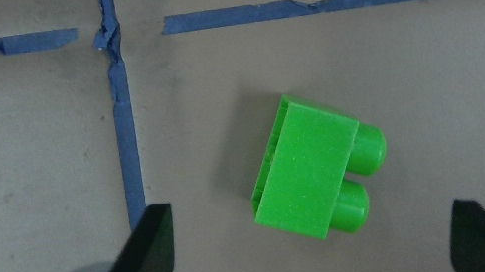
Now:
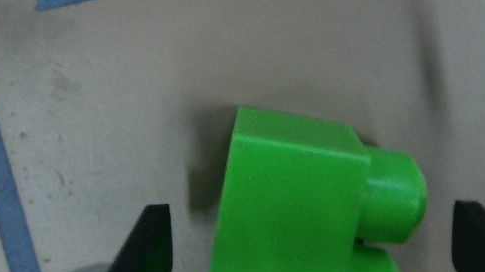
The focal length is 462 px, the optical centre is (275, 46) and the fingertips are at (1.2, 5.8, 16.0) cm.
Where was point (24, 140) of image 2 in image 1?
[144, 110]
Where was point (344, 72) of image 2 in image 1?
[336, 80]
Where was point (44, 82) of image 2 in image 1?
[161, 76]
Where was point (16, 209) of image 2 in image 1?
[134, 154]
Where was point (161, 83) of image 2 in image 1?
[230, 80]
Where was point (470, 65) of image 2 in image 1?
[406, 81]
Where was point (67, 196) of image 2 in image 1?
[167, 146]
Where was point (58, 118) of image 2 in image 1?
[167, 98]
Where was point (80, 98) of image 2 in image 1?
[182, 87]
